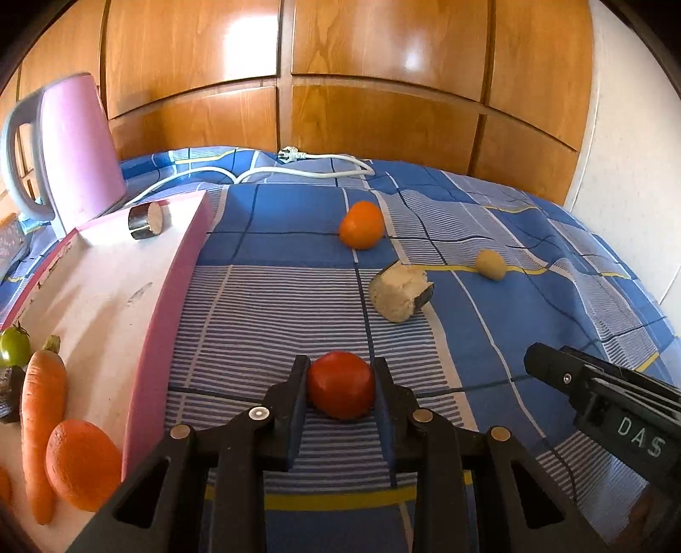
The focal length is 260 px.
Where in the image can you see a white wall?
[630,128]

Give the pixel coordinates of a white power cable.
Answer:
[307, 172]

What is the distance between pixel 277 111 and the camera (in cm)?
35.9

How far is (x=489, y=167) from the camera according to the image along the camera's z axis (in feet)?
1.468

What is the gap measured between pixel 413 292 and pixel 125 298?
0.191 m

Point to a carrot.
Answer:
(41, 409)

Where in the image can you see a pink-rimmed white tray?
[98, 289]

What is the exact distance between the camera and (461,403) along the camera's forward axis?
0.356 feet

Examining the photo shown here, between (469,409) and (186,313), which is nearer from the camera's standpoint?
(469,409)

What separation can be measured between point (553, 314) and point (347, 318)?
171mm

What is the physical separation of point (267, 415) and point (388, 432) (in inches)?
1.53

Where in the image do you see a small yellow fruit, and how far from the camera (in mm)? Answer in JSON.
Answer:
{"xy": [490, 265], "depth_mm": 185}

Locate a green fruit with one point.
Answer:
(14, 347)

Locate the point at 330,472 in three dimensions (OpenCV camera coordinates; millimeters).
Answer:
(-3, 68, 85)

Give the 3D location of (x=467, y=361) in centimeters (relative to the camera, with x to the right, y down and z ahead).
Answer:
(7.2, 3.6, 12.9)

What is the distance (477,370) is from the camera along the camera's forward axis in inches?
4.88

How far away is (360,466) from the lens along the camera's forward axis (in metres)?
0.087

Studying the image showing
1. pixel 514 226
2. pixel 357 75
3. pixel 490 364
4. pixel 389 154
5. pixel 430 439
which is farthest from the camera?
pixel 389 154

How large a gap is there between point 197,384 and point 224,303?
0.188 ft

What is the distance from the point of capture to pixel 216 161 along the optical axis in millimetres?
369

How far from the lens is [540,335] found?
144 mm

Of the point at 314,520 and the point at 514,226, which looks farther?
the point at 514,226

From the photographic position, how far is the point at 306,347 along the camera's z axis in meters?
0.131
